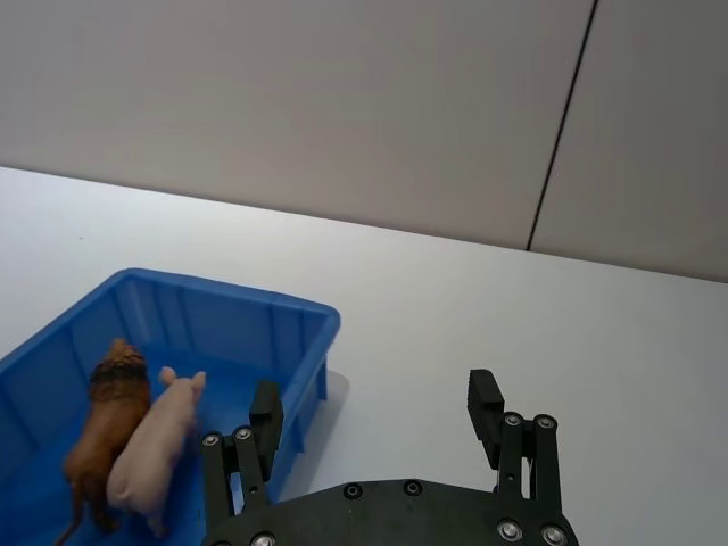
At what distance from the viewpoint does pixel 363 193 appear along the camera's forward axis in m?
0.543

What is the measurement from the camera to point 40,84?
57.2 centimetres

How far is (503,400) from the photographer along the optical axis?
0.516 ft

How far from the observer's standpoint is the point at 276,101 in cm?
51.1

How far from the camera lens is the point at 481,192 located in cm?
50.3

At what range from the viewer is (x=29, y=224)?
521mm

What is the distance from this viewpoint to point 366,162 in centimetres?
52.1

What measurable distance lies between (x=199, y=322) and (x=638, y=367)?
1.178 ft

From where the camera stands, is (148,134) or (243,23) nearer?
(243,23)

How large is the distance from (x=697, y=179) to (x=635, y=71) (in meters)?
0.126

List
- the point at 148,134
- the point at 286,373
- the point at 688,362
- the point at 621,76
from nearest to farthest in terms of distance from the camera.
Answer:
the point at 286,373
the point at 688,362
the point at 621,76
the point at 148,134

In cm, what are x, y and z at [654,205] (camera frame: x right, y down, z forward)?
(30.2, -7.1, 45.9)

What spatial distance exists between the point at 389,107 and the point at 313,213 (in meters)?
0.166

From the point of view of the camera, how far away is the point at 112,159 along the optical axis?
60.9 centimetres

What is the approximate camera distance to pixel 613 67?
0.408 meters

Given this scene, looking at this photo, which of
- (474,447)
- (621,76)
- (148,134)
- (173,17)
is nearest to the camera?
(474,447)

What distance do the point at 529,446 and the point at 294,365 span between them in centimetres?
22.1

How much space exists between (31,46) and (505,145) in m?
0.581

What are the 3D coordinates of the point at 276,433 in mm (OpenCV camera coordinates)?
(-30, 56, 157)

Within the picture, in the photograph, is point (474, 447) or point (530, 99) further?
point (530, 99)

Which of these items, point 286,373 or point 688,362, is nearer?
point 286,373

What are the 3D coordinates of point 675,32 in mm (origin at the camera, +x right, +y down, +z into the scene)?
(269, -208, 383)

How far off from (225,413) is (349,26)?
38.4cm
